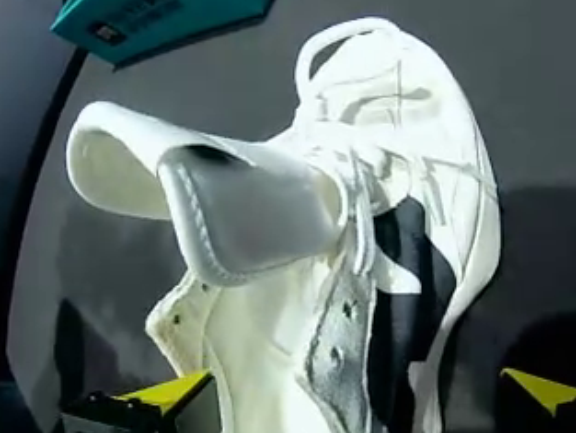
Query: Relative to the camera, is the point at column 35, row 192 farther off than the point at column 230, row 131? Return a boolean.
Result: true
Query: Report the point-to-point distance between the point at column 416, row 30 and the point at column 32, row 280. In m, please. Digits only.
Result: 0.725
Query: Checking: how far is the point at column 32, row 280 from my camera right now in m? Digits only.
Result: 0.614
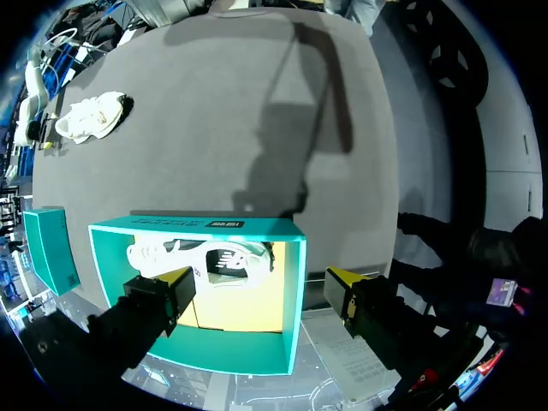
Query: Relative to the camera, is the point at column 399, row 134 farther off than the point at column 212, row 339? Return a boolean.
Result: true
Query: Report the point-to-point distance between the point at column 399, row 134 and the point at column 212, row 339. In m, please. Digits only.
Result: 1.662
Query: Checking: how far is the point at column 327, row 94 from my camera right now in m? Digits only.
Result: 0.329
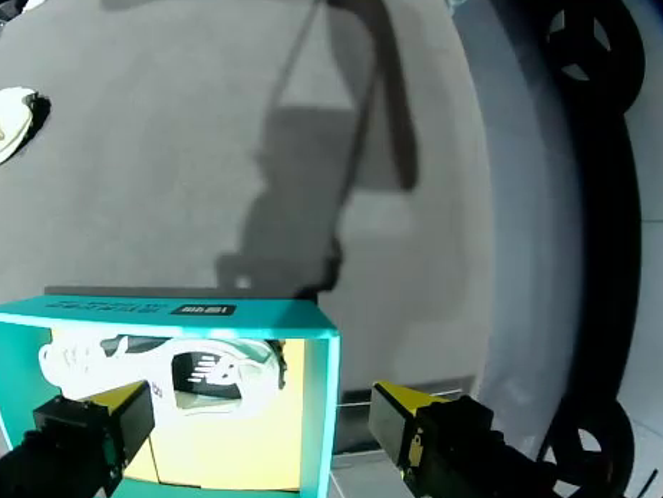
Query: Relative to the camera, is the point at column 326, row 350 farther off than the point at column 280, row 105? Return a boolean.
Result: false
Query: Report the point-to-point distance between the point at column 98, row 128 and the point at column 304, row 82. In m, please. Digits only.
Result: 0.280
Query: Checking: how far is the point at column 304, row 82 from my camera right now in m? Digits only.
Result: 0.348
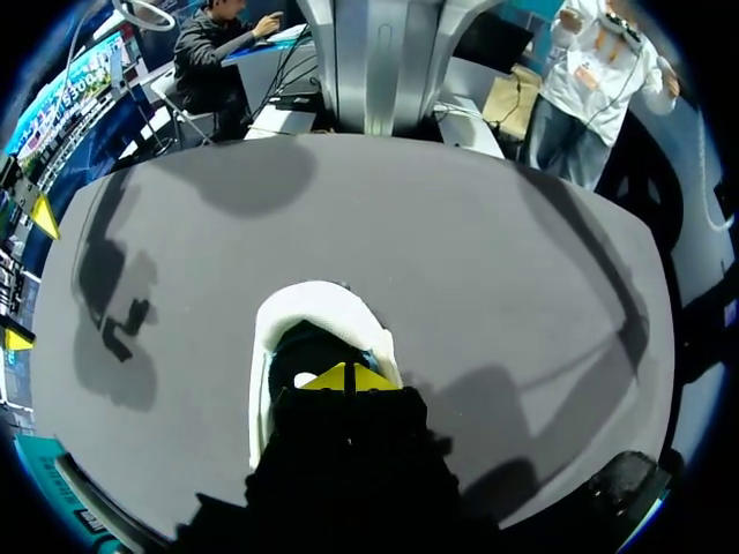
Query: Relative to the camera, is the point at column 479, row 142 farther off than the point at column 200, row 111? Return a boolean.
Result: false
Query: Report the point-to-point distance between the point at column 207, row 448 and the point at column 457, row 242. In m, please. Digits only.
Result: 0.319
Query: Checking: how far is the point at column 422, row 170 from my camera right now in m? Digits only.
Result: 0.272
